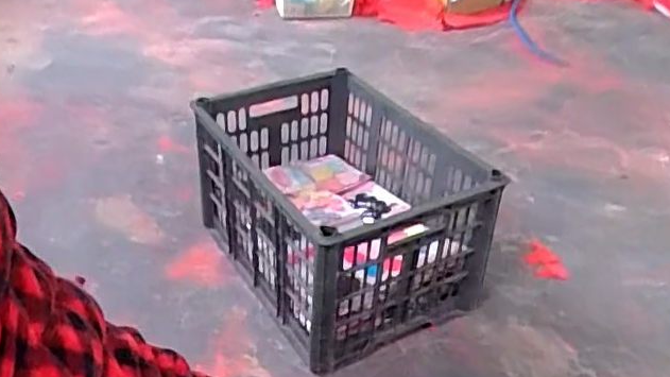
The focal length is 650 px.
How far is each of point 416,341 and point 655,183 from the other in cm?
78.3

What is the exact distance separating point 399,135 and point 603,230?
20.05 inches

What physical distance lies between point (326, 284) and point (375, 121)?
0.401 m

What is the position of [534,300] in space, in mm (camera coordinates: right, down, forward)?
(359, 203, 1185)

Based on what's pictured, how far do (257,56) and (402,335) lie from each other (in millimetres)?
1384

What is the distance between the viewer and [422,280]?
3.444ft

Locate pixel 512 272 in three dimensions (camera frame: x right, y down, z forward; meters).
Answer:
(0.338, 0.162, 1.254)

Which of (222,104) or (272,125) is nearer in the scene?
(222,104)

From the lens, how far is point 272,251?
1092 mm

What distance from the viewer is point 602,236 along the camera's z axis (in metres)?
1.360

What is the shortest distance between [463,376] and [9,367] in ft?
3.038

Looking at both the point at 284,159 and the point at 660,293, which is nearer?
the point at 660,293

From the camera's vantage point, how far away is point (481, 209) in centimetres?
102.5

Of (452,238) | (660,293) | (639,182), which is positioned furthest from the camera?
(639,182)

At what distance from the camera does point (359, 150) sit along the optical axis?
1.360 m

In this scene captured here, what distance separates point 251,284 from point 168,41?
145.6 cm

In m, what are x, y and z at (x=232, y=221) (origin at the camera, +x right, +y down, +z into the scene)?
(-0.199, 0.064, 1.233)

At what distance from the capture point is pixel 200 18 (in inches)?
108.28

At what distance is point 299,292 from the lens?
1.027 metres

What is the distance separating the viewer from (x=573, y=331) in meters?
1.122

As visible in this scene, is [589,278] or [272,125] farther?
[272,125]

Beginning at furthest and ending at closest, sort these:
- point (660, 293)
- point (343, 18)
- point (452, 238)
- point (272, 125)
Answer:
point (343, 18) → point (272, 125) → point (660, 293) → point (452, 238)

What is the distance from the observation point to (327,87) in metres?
1.309
